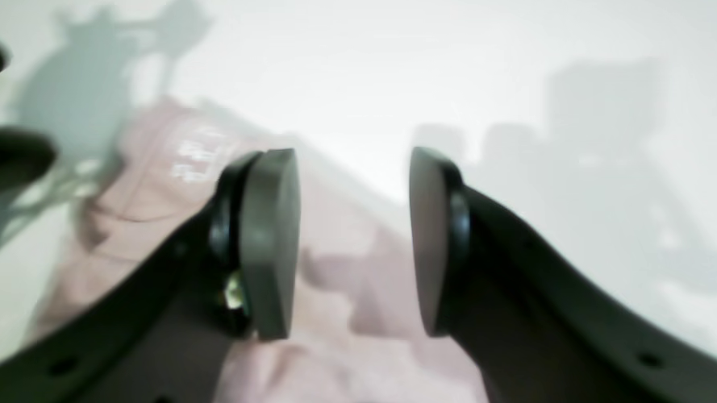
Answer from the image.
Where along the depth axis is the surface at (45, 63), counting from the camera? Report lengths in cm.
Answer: That's 30.6 cm.
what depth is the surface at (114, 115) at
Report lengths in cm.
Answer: About 28.0 cm from the camera.
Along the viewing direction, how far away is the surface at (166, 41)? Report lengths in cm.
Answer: The surface at (166, 41) sits about 27.6 cm away.
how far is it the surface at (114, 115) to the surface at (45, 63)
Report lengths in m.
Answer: Straight line: 0.082 m.
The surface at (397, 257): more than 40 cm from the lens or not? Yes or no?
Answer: no
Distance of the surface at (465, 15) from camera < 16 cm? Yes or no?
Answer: no
